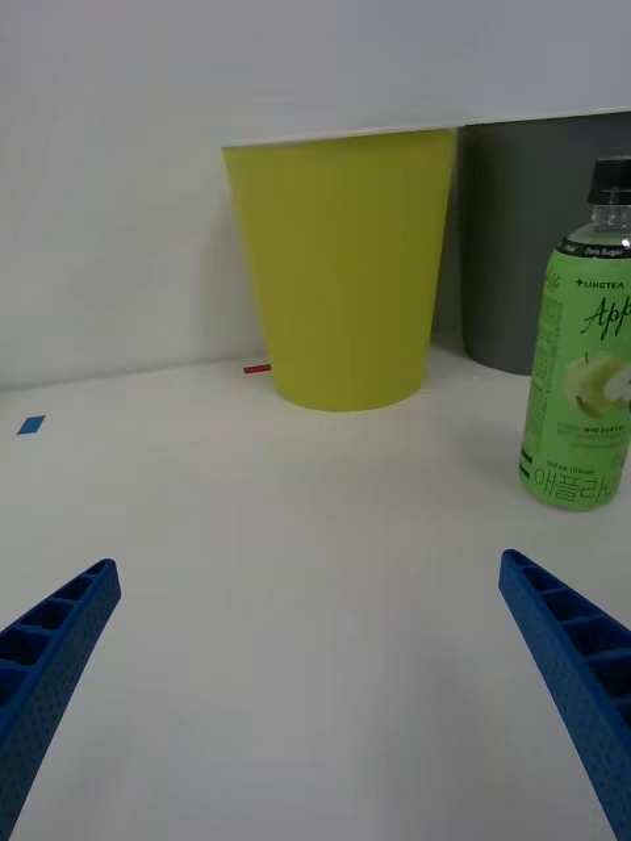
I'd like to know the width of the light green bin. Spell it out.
Seventeen centimetres.
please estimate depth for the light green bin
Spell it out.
Forty-one centimetres.
